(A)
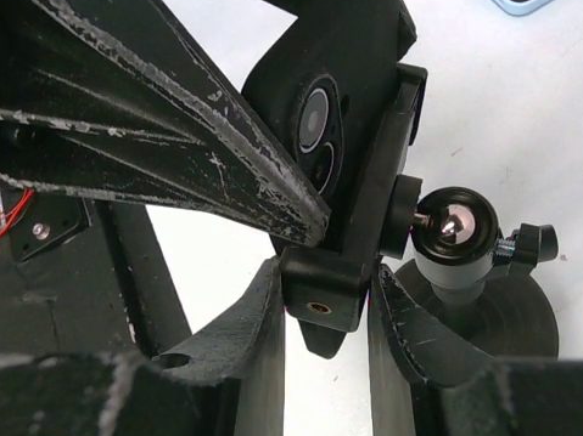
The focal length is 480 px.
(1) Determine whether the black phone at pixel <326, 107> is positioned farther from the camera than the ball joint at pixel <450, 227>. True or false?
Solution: False
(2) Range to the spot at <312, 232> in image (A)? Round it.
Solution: 12 cm
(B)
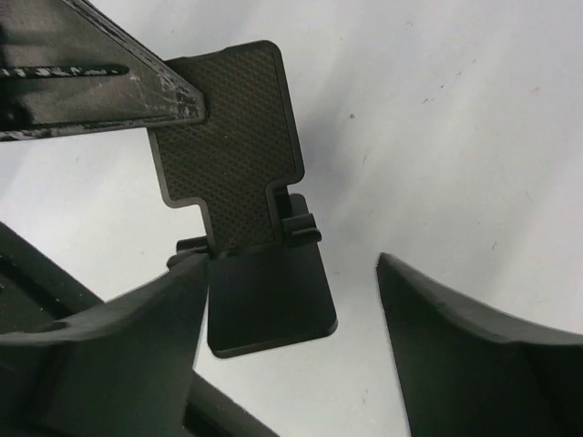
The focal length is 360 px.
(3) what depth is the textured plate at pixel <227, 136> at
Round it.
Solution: 17 cm
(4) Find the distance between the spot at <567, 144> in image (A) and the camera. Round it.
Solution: 32 cm
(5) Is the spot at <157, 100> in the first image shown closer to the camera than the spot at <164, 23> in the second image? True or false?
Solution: True
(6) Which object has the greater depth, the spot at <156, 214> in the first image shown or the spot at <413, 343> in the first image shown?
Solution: The spot at <156, 214> in the first image shown
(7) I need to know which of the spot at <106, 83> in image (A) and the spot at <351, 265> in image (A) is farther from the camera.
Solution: The spot at <351, 265> in image (A)
